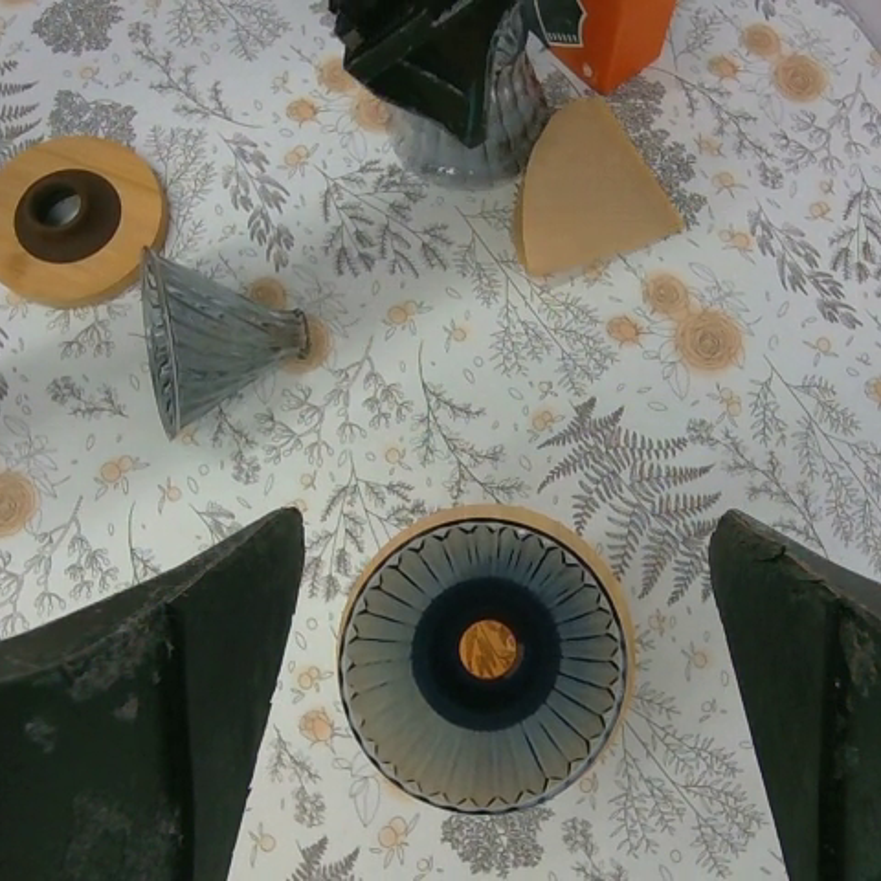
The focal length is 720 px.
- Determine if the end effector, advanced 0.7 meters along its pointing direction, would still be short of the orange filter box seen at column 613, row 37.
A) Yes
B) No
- B) No
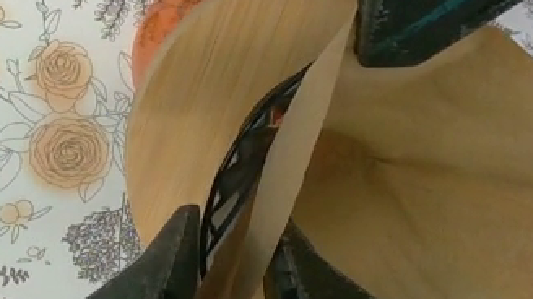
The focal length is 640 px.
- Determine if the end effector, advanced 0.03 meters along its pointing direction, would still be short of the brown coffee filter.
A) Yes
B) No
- B) No
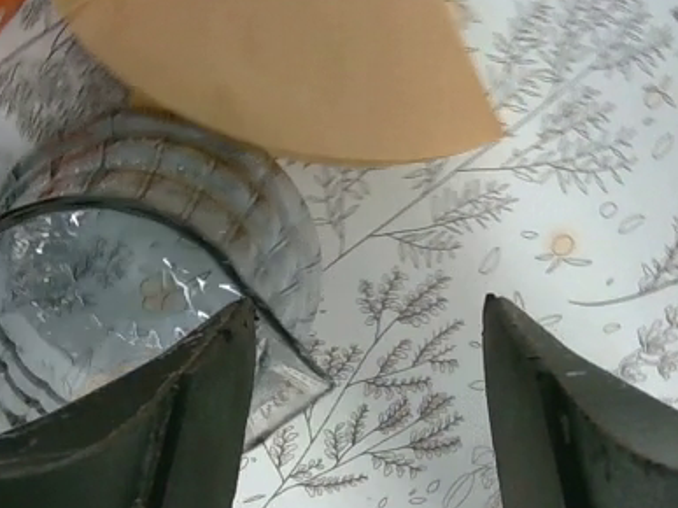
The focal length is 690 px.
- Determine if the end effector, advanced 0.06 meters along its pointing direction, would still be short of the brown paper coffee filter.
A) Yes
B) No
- A) Yes
